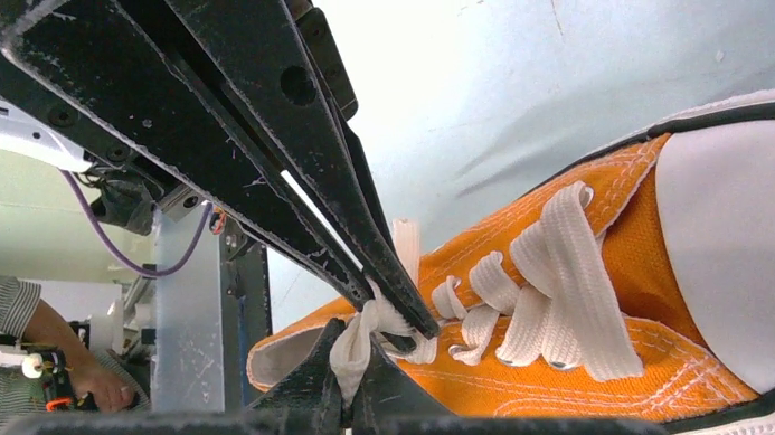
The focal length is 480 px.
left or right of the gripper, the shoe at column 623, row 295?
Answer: right
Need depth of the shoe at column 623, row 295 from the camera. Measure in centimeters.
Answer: about 12.3cm
